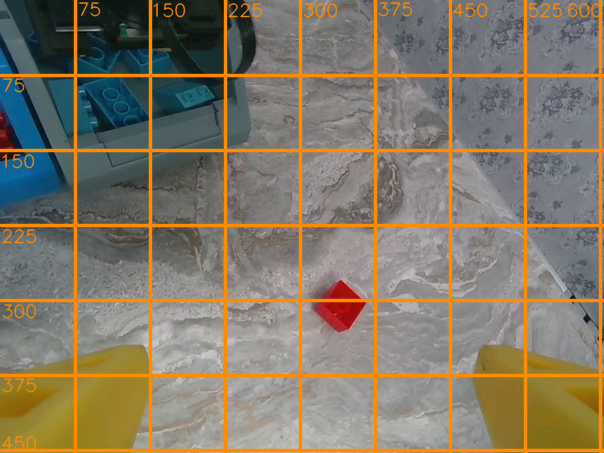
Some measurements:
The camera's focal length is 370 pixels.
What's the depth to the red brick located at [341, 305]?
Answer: It's roughly 325 mm from the lens.
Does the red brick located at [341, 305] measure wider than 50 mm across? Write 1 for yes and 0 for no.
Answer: 0
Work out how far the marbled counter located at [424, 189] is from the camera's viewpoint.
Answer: Depth: 451 mm.
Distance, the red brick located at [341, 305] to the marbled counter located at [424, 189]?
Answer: Looks like 204 mm.
